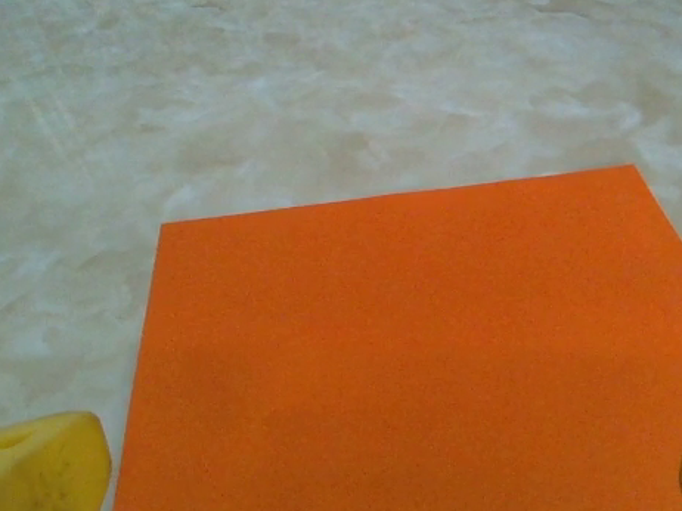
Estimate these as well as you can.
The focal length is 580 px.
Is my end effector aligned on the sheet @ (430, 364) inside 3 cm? Nope
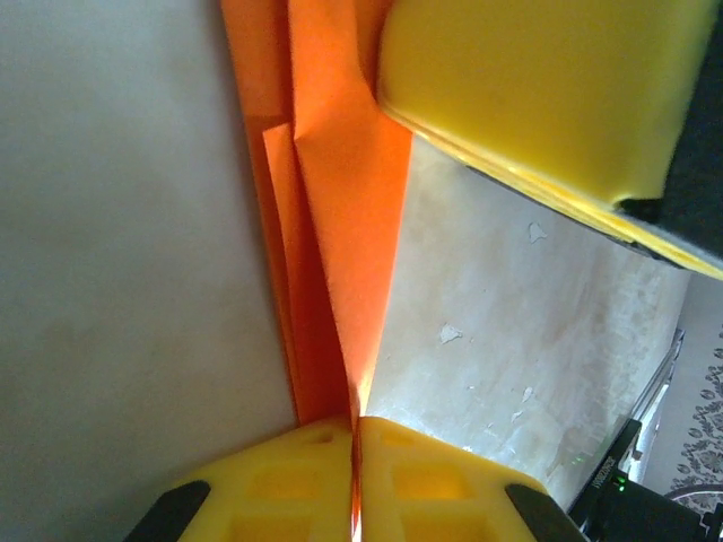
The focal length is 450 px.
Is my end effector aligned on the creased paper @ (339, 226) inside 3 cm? Nope
